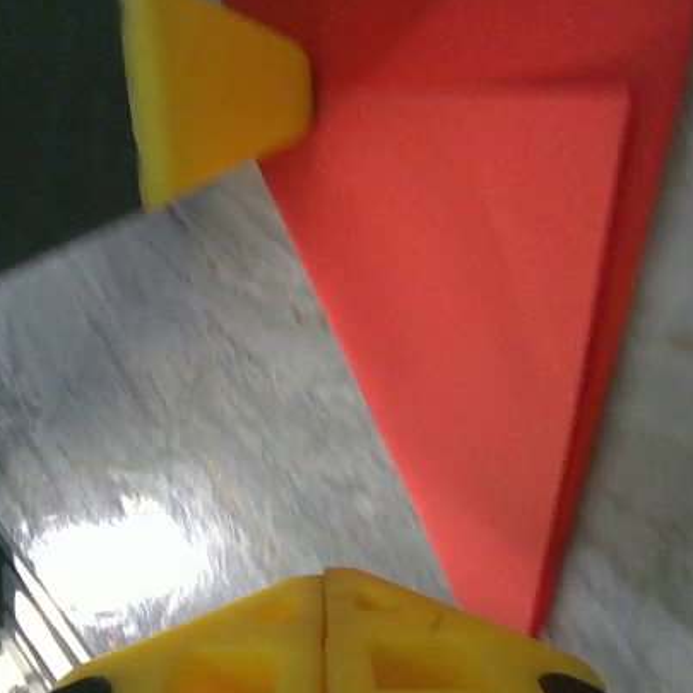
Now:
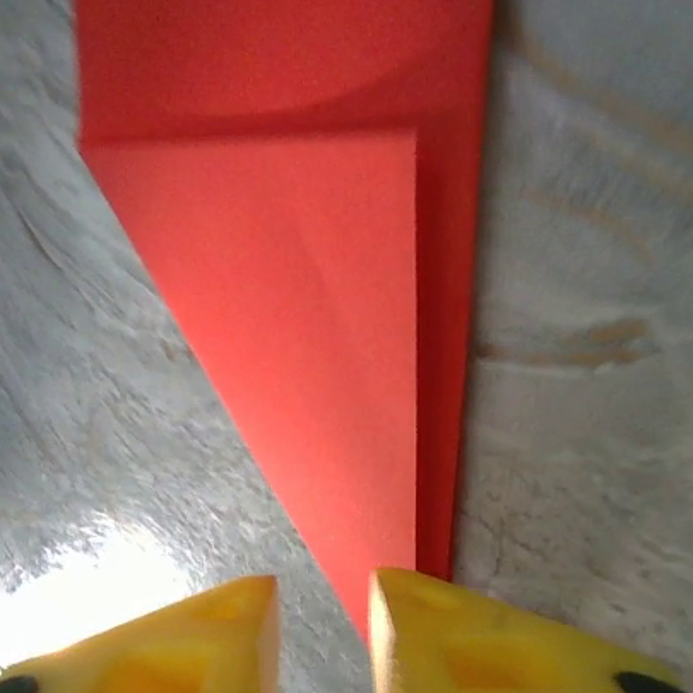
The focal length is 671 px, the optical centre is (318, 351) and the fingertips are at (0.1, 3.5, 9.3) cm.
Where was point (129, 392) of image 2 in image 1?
[246, 353]
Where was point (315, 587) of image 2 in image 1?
[436, 570]
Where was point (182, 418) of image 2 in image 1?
[304, 384]
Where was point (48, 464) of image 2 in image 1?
[143, 418]
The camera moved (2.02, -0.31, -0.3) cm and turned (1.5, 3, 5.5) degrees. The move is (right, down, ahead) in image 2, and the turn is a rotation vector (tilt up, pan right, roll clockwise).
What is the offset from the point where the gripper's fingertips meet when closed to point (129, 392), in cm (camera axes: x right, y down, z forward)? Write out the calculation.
In image 1: (246, 353)
Lens distortion: small
With the camera's turn undone = (246, 353) rotated by (-1.5, -3, -5.5) degrees = (212, 379)
Shift in x = 212 − 129 = 83 px
Pixels from centre = 212 − 318 = -106 px
Depth = (focal length × move right − pixels from centre × move ahead) / shift = (671 × 2.02 − (-106) × (-0.3)) / 83 = (1355.42 − 31.8) / 83 = 1323.62 / 83 = 15.9 cm
Right of the camera = (x − centre x) × depth / focal length = (129 − 318) × 15.9 / 671 = -4.5 cm
Down from the camera = (y − centre y) × depth / focal length = (392 − 351) × 15.9 / 671 = 1.0 cm
Offset = (right, down, depth) − fingertips = (-4.5, 1.0, 15.9) − (0.1, 3.5, 9.3) = (-4.6, -2.5, 6.6) cm
Between the fingers? no
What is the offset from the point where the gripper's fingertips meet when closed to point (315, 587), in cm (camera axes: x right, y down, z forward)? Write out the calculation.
In image 1: (436, 570)
Lens distortion: small
With the camera's turn undone = (436, 570) rotated by (-1.5, -3, -5.5) degrees = (422, 577)
Shift in x = 422 − 315 = 107 px
Pixels from centre = 422 − 318 = 104 px
Depth = (focal length × move right − pixels from centre × move ahead) / shift = (671 × 2.02 − 104 × (-0.3)) / 107 = (1355.42 − (-31.2)) / 107 = 1386.62 / 107 = 13.0 cm
Right of the camera = (x − centre x) × depth / focal length = (315 − 318) × 13.0 / 671 = -0.1 cm
Down from the camera = (y − centre y) × depth / focal length = (587 − 351) × 13.0 / 671 = 4.6 cm
Offset = (right, down, depth) − fingertips = (-0.1, 4.6, 13.0) − (0.1, 3.5, 9.3) = (-0.2, 1.1, 3.7) cm
Between the fingers? no
